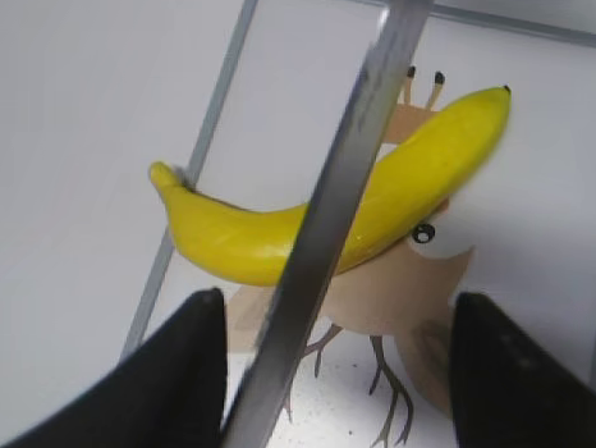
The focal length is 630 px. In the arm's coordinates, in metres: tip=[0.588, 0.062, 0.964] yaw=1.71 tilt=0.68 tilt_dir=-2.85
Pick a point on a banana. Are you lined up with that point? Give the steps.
Banana: at (241, 245)
Going straight down, the gripper lands at: (380, 366)
Gap right in the picture ≈ -0.061 m
Gap up in the picture ≈ 0.051 m
Picture right, in the arm's axes = (cos(yaw), sin(yaw)) = (cos(1.71), sin(1.71)) = (-0.139, 0.990)
Picture up, in the arm's axes = (-sin(yaw), cos(yaw)) = (-0.990, -0.139)
Move = gap right × picture right + gap up × picture up = -0.061 × (-0.139, 0.990) + 0.051 × (-0.990, -0.139) = (-0.042, -0.067) m
Target = tip + move = (0.588, 0.062) + (-0.042, -0.067) = (0.546, -0.005) m
Distance to move = √((-0.042)² + (-0.067)²) = 0.079 m
Lined up (within 0.02 m)? 0.079 ≥ 0.02, so no
